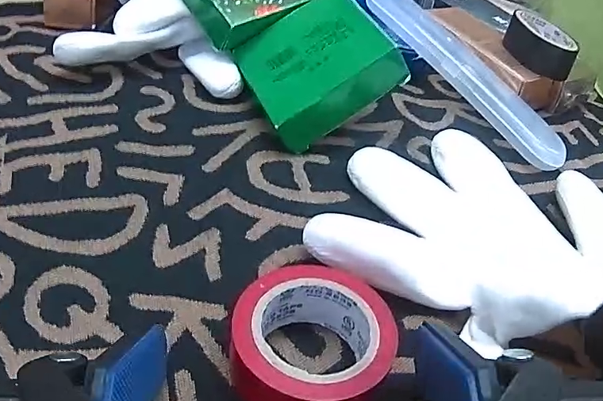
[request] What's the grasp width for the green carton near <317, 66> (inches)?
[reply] about 2.3 in
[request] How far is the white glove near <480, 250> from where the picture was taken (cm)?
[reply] about 19.1 cm
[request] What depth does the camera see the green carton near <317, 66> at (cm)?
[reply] about 23.9 cm
